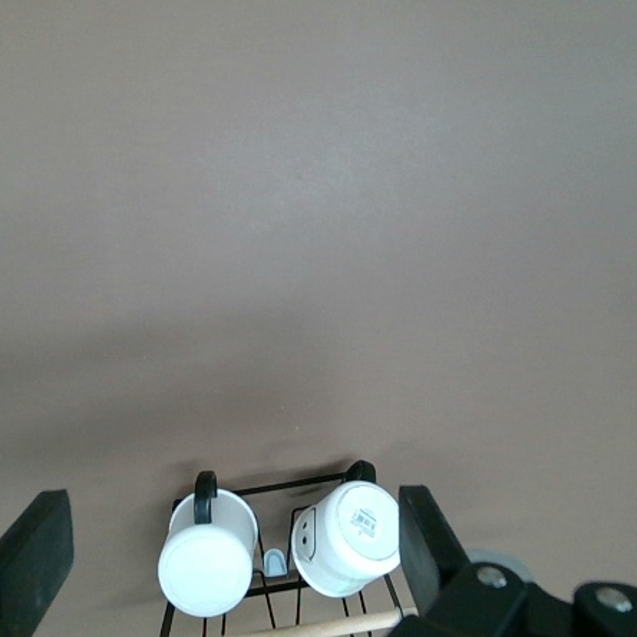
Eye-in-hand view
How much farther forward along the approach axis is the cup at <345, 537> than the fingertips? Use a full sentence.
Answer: Moving straight along its axis, the tool tip reaches the level of the cup at <345, 537> after 32.7 cm.
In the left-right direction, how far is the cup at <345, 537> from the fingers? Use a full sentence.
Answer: Laterally, the cup at <345, 537> lies away from the gripper tips by 8.0 cm right.
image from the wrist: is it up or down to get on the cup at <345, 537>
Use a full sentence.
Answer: In the camera picture, the vertical way to aim at the cup at <345, 537> is down.
